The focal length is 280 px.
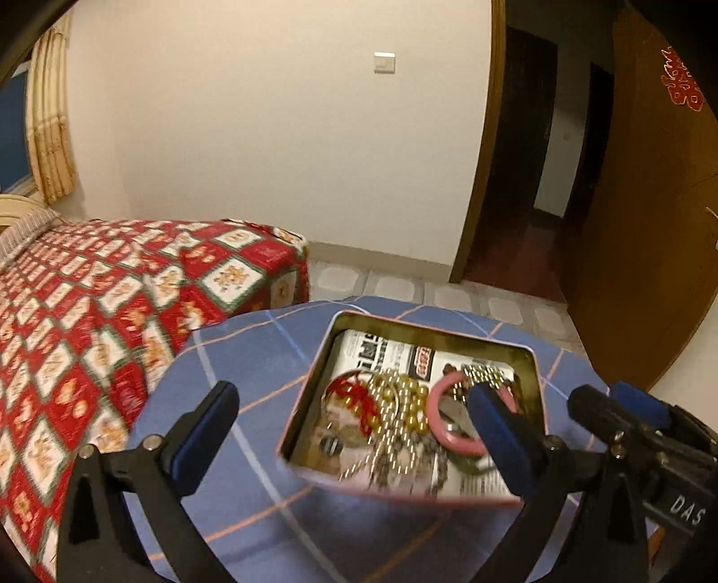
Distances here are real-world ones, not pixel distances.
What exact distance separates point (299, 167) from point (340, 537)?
134.1cm

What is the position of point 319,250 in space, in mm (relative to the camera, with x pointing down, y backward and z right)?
(-302, -1460, -169)

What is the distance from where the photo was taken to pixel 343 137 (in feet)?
3.431

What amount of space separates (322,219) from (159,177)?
3.782ft

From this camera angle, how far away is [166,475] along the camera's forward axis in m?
0.053

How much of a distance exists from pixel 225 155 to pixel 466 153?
3.870 feet

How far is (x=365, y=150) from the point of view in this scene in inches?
42.07

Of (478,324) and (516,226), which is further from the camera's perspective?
(516,226)

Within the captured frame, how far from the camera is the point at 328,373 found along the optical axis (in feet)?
0.825

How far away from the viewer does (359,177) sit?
1.158 metres

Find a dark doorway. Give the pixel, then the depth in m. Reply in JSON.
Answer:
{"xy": [552, 157], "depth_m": 1.924}

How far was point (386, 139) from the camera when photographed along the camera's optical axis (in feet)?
3.337

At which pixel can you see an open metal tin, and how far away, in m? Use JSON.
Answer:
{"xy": [314, 368], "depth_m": 0.209}

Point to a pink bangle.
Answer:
[432, 406]

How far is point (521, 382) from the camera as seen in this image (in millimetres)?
226

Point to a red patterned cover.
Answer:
(99, 314)

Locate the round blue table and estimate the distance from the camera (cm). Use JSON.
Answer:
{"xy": [251, 359], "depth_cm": 25.9}

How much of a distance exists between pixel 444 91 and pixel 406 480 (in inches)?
48.71

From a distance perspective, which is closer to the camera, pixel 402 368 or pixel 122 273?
pixel 402 368

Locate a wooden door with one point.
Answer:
(651, 224)

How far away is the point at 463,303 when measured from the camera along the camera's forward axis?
4.181 ft

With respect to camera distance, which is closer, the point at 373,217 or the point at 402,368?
the point at 402,368

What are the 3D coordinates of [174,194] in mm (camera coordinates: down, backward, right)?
(-705, -1380, -1119)
